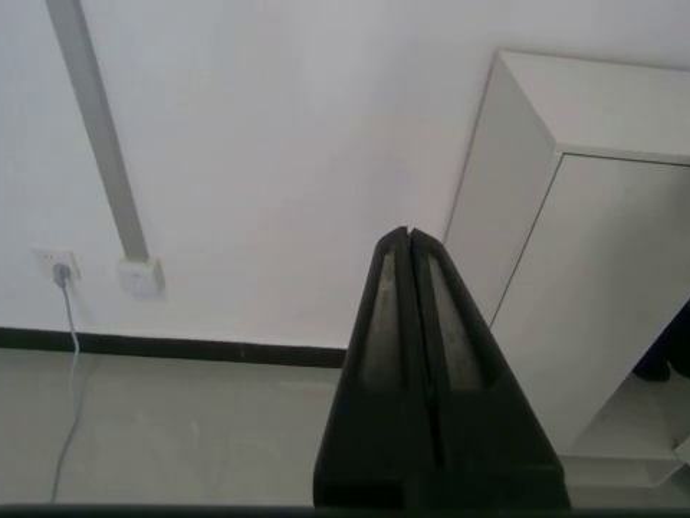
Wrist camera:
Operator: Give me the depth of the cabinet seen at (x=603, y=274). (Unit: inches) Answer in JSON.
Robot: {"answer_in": 21.1}
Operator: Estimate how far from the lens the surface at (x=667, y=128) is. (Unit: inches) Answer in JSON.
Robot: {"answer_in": 18.6}
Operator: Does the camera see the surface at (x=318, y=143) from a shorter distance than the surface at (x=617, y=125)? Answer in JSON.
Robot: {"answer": false}
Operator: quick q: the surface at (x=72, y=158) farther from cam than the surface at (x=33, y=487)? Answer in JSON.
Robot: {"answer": false}
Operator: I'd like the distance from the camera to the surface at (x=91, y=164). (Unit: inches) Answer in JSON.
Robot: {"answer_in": 30.8}
